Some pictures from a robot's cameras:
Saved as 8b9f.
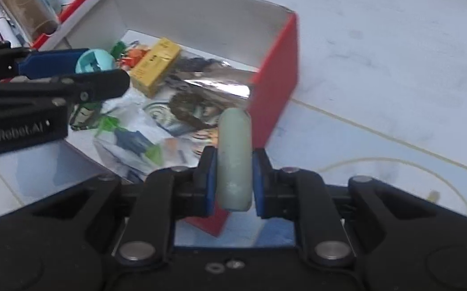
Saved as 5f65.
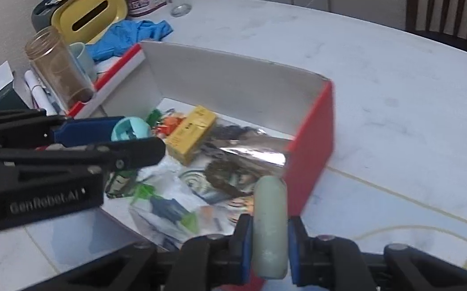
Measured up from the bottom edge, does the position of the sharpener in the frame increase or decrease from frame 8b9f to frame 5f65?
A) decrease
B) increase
A

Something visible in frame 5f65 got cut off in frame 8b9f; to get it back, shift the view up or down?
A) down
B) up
B

